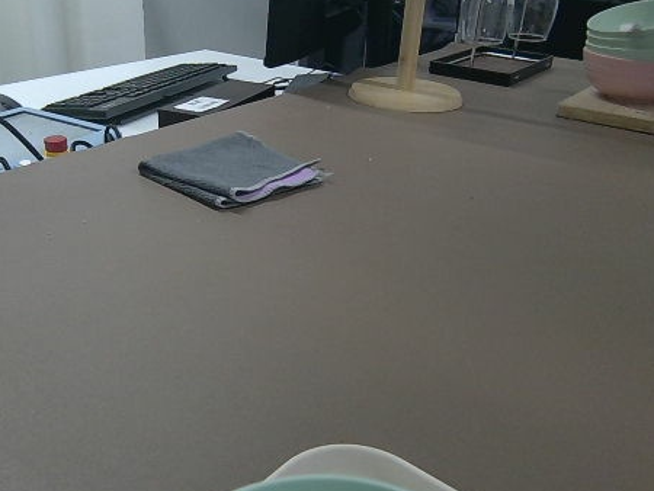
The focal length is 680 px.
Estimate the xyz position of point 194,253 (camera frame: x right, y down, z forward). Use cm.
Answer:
(-9.1, 0.6, 45.8)

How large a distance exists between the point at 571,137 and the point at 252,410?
58.6cm

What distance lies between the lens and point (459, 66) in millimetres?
1037

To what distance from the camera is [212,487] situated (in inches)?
10.77

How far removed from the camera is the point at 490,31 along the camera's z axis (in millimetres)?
1086

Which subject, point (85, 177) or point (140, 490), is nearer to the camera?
point (140, 490)

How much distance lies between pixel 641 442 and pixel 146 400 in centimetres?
22.9

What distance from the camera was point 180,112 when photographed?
920 millimetres

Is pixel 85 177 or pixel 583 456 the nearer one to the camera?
pixel 583 456

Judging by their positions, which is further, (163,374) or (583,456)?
(163,374)

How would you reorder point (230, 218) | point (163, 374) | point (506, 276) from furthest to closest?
point (230, 218), point (506, 276), point (163, 374)

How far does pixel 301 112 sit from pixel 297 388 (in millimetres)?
529

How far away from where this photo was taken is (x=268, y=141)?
69.5 centimetres

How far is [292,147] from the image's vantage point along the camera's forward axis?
2.248ft

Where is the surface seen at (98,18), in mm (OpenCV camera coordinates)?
(-832, -829, 2387)

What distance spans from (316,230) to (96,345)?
0.200 metres

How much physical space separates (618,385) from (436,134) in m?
0.445

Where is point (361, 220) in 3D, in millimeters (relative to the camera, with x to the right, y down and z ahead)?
(26, -20, 527)

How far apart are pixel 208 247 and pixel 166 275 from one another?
4.9 centimetres

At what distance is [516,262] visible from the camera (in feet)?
1.574

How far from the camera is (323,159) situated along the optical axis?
0.656 metres

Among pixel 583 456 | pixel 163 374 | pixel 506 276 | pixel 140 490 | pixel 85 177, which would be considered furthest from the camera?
pixel 85 177

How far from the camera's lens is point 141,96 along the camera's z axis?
114.4 centimetres
